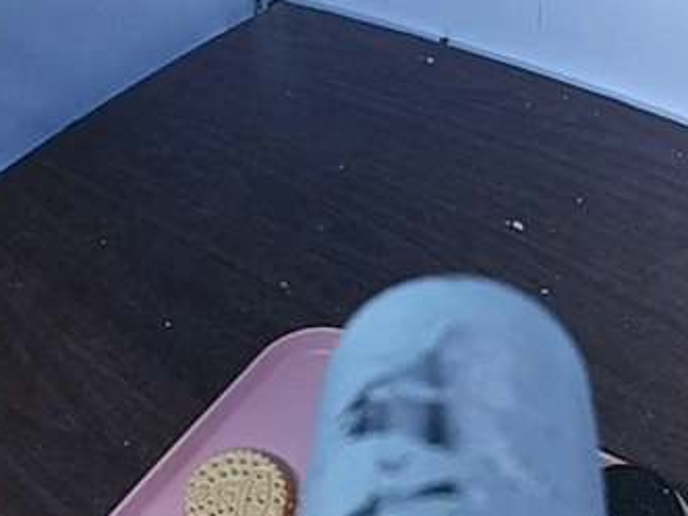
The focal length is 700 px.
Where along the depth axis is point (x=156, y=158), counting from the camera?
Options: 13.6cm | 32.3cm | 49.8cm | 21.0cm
49.8cm
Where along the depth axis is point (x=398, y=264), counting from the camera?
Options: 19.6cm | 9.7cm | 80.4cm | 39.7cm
39.7cm
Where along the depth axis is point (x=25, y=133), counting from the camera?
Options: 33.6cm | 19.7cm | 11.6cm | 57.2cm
57.2cm
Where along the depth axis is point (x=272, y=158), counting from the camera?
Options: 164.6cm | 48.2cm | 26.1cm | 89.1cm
48.2cm
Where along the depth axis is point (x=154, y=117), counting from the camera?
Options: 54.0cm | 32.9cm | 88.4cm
54.0cm
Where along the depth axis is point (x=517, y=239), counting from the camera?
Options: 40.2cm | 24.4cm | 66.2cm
40.2cm
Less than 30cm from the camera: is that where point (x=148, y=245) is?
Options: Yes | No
No
